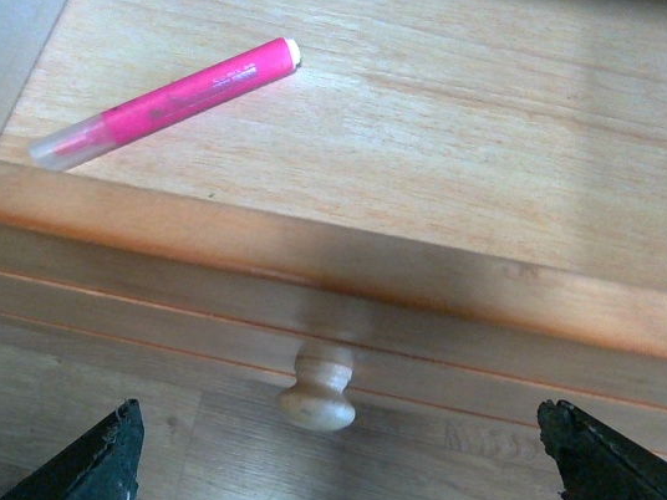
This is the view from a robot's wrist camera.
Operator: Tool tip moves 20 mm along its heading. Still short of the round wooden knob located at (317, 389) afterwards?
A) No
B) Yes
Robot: B
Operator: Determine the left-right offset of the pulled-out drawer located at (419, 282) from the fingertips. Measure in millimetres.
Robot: Right by 14 mm.
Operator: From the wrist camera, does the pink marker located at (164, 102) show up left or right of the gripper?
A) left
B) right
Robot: A
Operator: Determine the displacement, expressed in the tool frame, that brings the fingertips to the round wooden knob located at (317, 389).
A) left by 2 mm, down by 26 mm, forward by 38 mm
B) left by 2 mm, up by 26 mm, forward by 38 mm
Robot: A
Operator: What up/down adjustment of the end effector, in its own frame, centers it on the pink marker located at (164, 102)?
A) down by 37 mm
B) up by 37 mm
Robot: B
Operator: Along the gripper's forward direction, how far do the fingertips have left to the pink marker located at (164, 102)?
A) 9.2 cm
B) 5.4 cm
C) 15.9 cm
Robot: C
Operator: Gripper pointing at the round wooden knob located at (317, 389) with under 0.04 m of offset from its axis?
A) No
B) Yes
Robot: B
